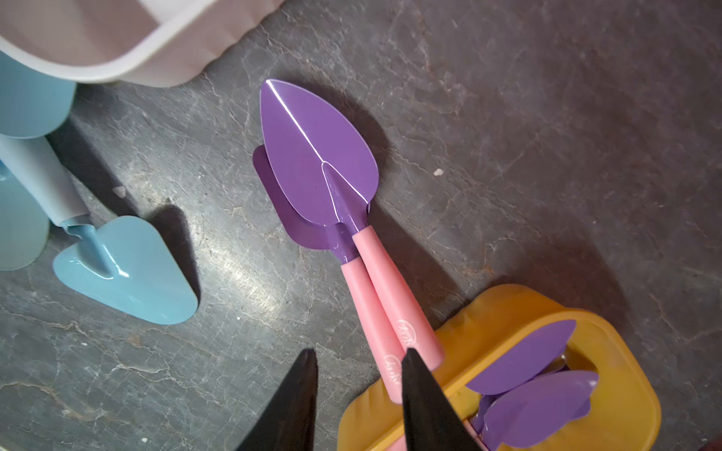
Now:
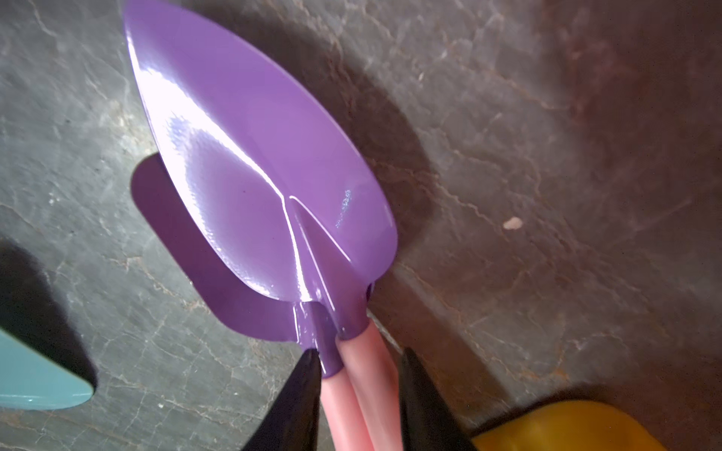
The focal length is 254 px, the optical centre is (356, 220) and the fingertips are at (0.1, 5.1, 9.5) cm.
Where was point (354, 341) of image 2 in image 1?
[362, 231]
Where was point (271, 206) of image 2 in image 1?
[316, 168]
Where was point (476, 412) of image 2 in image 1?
[442, 305]
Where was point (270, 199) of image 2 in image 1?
[316, 164]
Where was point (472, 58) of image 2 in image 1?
[403, 94]
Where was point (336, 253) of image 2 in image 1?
[350, 189]
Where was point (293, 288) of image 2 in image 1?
[328, 216]
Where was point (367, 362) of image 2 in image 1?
[371, 243]
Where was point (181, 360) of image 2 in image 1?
[256, 278]
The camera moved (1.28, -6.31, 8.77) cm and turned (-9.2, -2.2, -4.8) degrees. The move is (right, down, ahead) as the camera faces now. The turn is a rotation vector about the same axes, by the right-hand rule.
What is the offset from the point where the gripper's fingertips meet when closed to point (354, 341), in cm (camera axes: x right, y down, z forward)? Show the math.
In image 1: (362, 231)
Lens distortion: small
Without the rotation = (362, 231) rotated by (9.2, 2.2, 4.8) degrees = (373, 191)
Disparity in y = 191 - 341 = -150 px
Pixels from centre = 191 - 220 = -29 px
Depth = (focal length * move down - pixels from centre * move ahead) / disparity = (254 * (-6.31) - (-29) * 8.77) / (-150) = (-1602.74 - (-254.33)) / (-150) = -1348.41 / (-150) = 9.0 cm
Right of the camera: about 0.0 cm
Down from the camera: about 4.0 cm
Offset = (right, down, depth) - fingertips = (0.0, 4.0, 9.0) - (0.1, 5.1, 9.5) = (-0.1, -1.1, -0.5) cm
Between the fingers? maybe
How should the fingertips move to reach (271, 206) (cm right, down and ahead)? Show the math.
In image 1: (316, 168)
Lens distortion: small
Without the rotation = (316, 168) rotated by (9.2, 2.2, 4.8) degrees = (331, 121)
Disparity in y = 121 - 206 = -85 px
Pixels from centre = 121 - 220 = -99 px
Depth = (focal length * move down - pixels from centre * move ahead) / disparity = (254 * (-6.31) - (-99) * 8.77) / (-85) = (-1602.74 - (-868.23)) / (-85) = -734.51 / (-85) = 8.6 cm
Right of the camera = (x - centre x) * depth / focal length = (271 - 356) * 8.6 / 254 = -2.9 cm
Down from the camera = (y - centre y) * depth / focal length = (206 - 220) * 8.6 / 254 = -0.5 cm
Offset = (right, down, depth) - fingertips = (-2.9, -0.5, 8.6) - (0.1, 5.1, 9.5) = (-3.0, -5.6, -0.9) cm
Between the fingers? no
